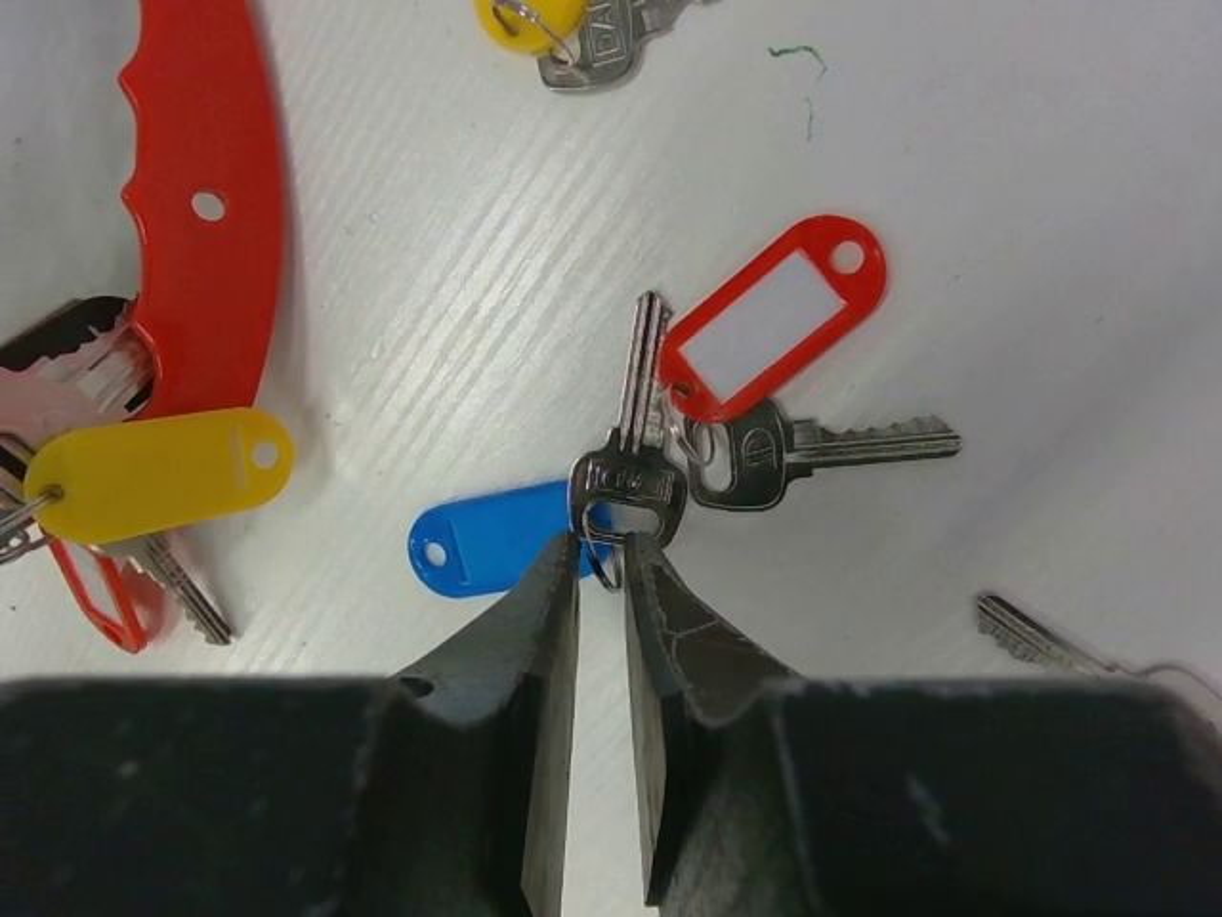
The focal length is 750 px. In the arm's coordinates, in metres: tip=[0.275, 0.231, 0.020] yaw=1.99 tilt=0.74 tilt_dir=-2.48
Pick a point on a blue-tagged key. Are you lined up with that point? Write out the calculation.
Blue-tagged key: at (627, 474)
Where the gripper would land, going straight down: (608, 536)
Error right in the picture ~ 0.003 m
Error up in the picture ~ 0.012 m
Picture right, in the arm's axes = (cos(yaw), sin(yaw)) = (cos(1.99), sin(1.99)) = (-0.407, 0.913)
Picture up, in the arm's axes = (-sin(yaw), cos(yaw)) = (-0.913, -0.407)
Move = error right * picture right + error up * picture up = 0.003 * (-0.407, 0.913) + 0.012 * (-0.913, -0.407) = (-0.012, -0.002) m
New position = tip + move = (0.275, 0.231) + (-0.012, -0.002) = (0.263, 0.229) m
Distance to move = sqrt((-0.012)**2 + (-0.002)**2) = 0.012 m
Lined up (within 0.02 m)? 0.012 < 0.02, so yes
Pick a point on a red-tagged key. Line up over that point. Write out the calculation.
Red-tagged key: at (774, 329)
Where the gripper would land, going straight down: (608, 536)
Error right in the picture ~ 0.032 m
Error up in the picture ~ 0.043 m
Picture right, in the arm's axes = (cos(yaw), sin(yaw)) = (cos(1.99), sin(1.99)) = (-0.407, 0.913)
Picture up, in the arm's axes = (-sin(yaw), cos(yaw)) = (-0.913, -0.407)
Move = error right * picture right + error up * picture up = 0.032 * (-0.407, 0.913) + 0.043 * (-0.913, -0.407) = (-0.052, 0.012) m
New position = tip + move = (0.275, 0.231) + (-0.052, 0.012) = (0.223, 0.243) m
Distance to move = sqrt((-0.052)**2 + 0.012**2) = 0.053 m
Lined up before the move (within 0.02 m)? 0.053 >= 0.02, so no
